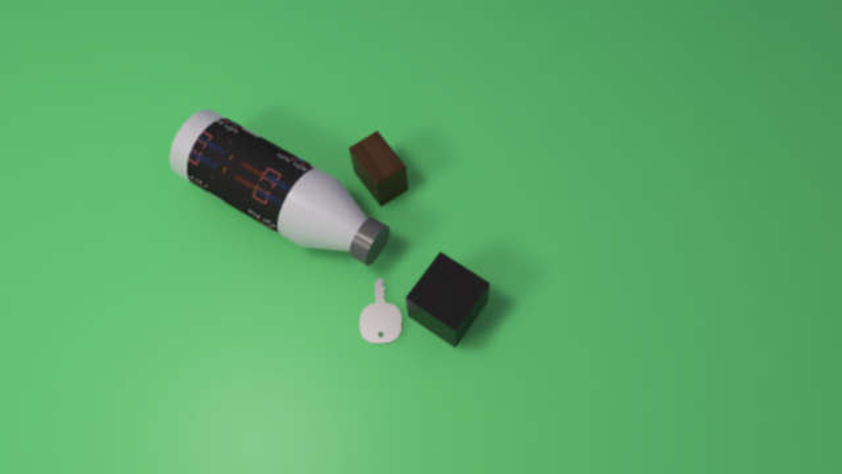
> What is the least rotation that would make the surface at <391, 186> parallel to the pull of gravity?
0°
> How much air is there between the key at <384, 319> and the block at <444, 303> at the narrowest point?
0.005 metres
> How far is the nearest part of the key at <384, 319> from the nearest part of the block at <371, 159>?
0.055 metres
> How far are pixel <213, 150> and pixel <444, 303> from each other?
0.187 metres
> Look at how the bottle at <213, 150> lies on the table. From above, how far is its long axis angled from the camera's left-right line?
32°
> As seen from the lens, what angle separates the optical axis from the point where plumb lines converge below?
24°
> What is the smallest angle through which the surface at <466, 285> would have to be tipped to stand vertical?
90°
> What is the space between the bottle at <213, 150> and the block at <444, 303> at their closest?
0.038 metres
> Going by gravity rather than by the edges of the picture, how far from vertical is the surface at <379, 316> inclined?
90°
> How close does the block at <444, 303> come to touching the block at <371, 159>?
0.065 metres
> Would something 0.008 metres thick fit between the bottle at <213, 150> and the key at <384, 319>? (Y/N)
Y
